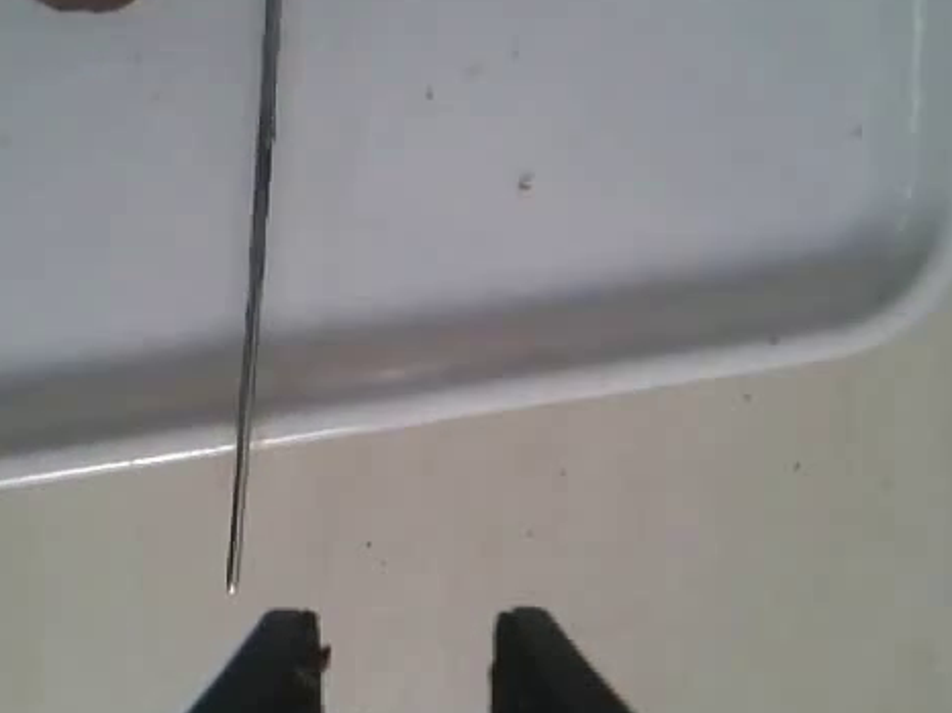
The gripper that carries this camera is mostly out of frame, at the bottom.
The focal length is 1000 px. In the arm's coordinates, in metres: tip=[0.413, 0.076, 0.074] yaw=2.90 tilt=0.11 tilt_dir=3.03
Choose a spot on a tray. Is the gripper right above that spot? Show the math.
Tray: at (575, 172)
Going straight down, the gripper lands at: (357, 427)
Error right in the picture ≈ 0.040 m
Error up in the picture ≈ 0.050 m
Picture right, in the arm's axes = (cos(yaw), sin(yaw)) = (cos(2.90), sin(2.90)) = (-0.971, 0.239)
Picture up, in the arm's axes = (-sin(yaw), cos(yaw)) = (-0.239, -0.971)
Move = error right × picture right + error up × picture up = 0.040 × (-0.971, 0.239) + 0.050 × (-0.239, -0.971) = (-0.051, -0.039) m
Goal = tip + move = (0.413, 0.076) + (-0.051, -0.039) = (0.362, 0.037) m
Length of the move = √((-0.051)² + (-0.039)²) = 0.064 m
Lined up (within 0.02 m)? 0.064 ≥ 0.02, so no
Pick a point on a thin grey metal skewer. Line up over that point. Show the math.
Thin grey metal skewer: at (248, 434)
Going straight down, the gripper lands at: (357, 427)
Error right in the picture ≈ -0.022 m
Error up in the picture ≈ 0.000 m
Picture right, in the arm's axes = (cos(yaw), sin(yaw)) = (cos(2.90), sin(2.90)) = (-0.971, 0.239)
Picture up, in the arm's axes = (-sin(yaw), cos(yaw)) = (-0.239, -0.971)
Move = error right × picture right + error up × picture up = -0.022 × (-0.971, 0.239) + 0.000 × (-0.239, -0.971) = (0.021, -0.005) m
Goal = tip + move = (0.413, 0.076) + (0.021, -0.005) = (0.434, 0.071) m
Length of the move = √(0.021² + (-0.005)²) = 0.022 m
Lined up before the move (within 0.02 m)? 0.022 ≥ 0.02, so no
